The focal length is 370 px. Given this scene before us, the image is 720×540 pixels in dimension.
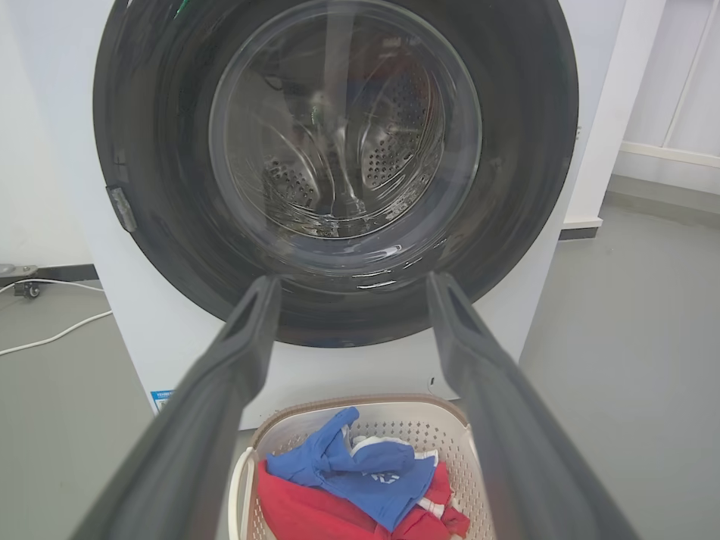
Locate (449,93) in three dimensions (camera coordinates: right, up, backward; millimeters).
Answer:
(98, 195, -401)

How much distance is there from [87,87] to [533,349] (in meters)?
0.879

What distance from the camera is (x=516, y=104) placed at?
1.233ft

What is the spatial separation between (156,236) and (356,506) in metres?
0.369

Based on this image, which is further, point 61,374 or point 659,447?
point 61,374

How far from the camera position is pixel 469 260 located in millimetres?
464

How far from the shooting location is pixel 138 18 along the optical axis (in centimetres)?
29.8

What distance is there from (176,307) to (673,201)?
1.837 metres

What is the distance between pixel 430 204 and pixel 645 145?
163.5cm

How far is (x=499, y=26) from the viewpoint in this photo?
13.11 inches

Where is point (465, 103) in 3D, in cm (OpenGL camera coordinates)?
(11.5, 18.2, -39.7)

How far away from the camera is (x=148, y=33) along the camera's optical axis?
30.7 cm

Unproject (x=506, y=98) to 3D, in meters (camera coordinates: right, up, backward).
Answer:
(0.152, 0.178, -0.374)

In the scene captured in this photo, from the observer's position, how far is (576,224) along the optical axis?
4.025 feet

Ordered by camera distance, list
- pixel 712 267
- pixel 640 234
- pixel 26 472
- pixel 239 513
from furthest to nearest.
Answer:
pixel 640 234 → pixel 712 267 → pixel 26 472 → pixel 239 513

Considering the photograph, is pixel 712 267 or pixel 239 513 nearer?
pixel 239 513

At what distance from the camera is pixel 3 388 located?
29.37 inches

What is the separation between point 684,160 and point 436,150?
5.538 feet

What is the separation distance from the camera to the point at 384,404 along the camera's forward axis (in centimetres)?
53.8

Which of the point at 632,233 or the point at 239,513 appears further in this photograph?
the point at 632,233

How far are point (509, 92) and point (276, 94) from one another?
0.802 feet

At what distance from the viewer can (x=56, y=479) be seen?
0.589 metres

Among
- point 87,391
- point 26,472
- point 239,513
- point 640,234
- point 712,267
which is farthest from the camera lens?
point 640,234
